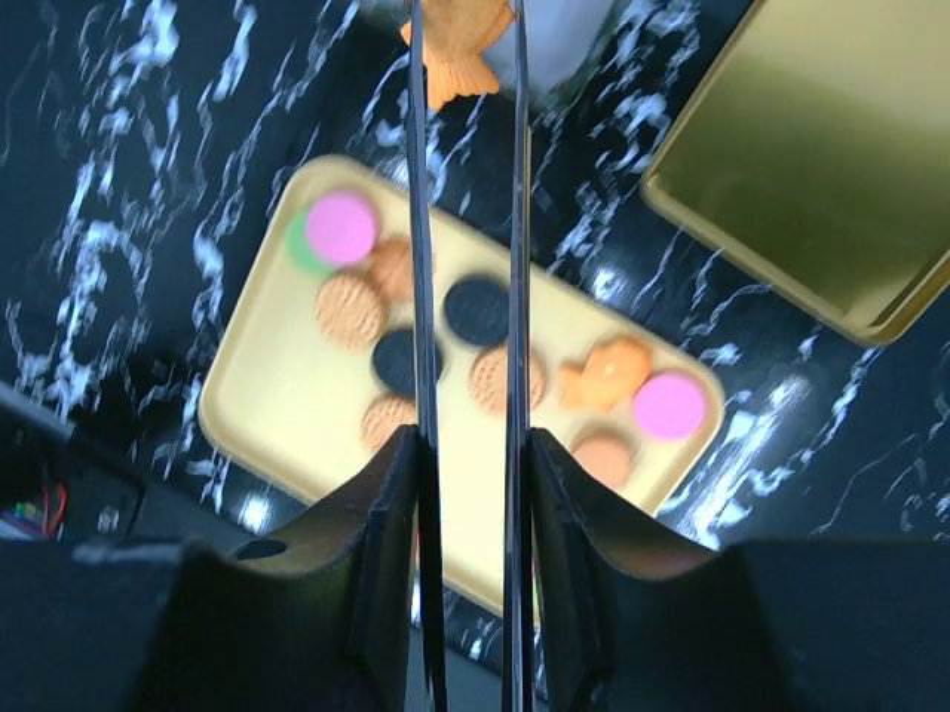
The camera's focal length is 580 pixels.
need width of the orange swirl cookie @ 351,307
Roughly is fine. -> Approx. 47 mm
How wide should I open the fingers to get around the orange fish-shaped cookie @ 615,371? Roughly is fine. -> Approx. 35 mm
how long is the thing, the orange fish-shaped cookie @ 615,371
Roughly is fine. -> Approx. 62 mm
